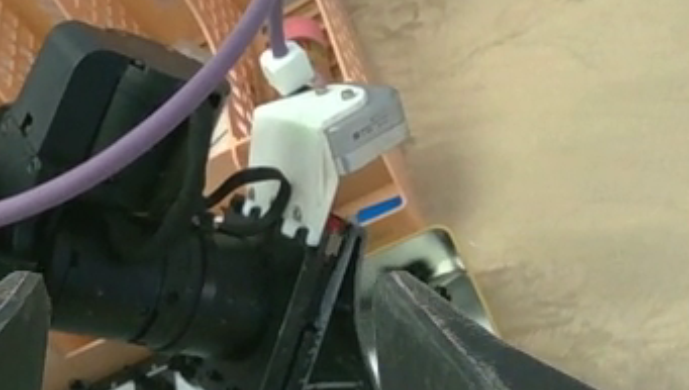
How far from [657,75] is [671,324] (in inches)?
6.50

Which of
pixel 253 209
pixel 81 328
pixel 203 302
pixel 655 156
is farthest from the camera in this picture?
pixel 655 156

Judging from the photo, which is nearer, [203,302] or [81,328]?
[81,328]

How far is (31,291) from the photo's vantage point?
0.129 m

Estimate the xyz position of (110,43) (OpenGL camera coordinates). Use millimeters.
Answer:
(-82, 53, -299)

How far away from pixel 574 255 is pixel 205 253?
0.752 ft

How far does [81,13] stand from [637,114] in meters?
0.381

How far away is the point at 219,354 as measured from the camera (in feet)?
1.232

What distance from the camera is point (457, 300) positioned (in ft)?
1.648

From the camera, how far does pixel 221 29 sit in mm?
644

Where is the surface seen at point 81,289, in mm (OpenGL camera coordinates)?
(-98, -35, -314)

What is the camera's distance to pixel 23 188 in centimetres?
29.6

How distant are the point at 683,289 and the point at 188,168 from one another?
0.885 feet

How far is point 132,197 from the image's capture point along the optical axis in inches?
12.33

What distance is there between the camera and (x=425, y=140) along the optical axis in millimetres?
596

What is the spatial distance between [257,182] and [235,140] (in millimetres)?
176

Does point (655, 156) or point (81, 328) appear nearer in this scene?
point (81, 328)

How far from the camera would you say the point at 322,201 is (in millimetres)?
374

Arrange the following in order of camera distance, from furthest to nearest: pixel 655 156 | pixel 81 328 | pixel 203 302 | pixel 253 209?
1. pixel 655 156
2. pixel 253 209
3. pixel 203 302
4. pixel 81 328

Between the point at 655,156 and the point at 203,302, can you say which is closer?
the point at 203,302

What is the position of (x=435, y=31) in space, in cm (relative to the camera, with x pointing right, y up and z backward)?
(6.3, 11.9, -65.8)

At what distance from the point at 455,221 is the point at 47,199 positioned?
1.020 ft

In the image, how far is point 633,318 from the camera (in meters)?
0.461
